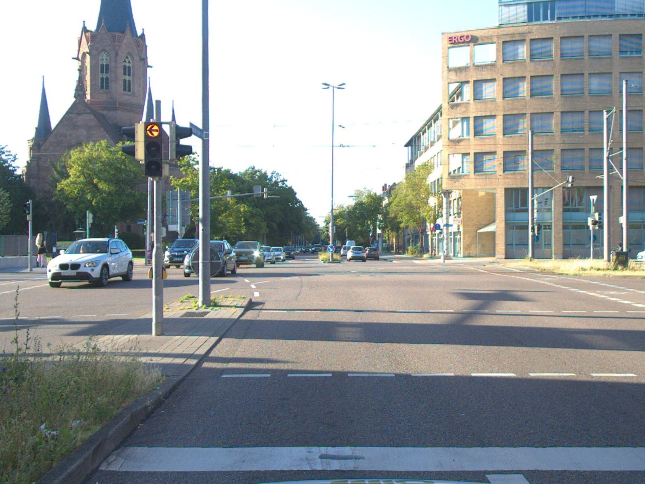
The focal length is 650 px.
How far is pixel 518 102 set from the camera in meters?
64.1

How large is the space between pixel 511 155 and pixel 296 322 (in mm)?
57022

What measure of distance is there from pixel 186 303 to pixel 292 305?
2371mm

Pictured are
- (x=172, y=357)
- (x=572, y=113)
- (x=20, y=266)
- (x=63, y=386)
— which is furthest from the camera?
(x=572, y=113)

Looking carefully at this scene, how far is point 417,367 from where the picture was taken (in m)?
7.73

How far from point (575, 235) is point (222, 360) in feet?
201

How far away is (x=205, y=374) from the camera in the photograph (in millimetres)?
7451

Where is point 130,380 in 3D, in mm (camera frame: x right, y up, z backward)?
(-1808, -1246, -6204)

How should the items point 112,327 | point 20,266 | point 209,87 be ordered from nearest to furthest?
point 112,327
point 209,87
point 20,266

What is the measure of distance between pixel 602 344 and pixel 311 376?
15.4ft

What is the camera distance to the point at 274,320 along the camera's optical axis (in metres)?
12.1

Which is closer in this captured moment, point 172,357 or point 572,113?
point 172,357

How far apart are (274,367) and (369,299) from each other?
8.18 metres

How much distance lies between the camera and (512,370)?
24.8 feet

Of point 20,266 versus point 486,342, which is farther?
point 20,266

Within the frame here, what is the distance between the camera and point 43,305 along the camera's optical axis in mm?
16388

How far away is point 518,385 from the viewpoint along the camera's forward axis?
6.91 metres

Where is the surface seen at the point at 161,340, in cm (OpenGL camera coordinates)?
(-239, -140, -980)

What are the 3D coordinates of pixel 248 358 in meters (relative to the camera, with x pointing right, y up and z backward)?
(-0.94, -1.42, -8.37)

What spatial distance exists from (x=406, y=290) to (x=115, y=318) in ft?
27.2

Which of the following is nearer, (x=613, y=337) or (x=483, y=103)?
(x=613, y=337)

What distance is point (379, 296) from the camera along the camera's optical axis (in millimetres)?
16550

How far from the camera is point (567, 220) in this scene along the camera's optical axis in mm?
63428
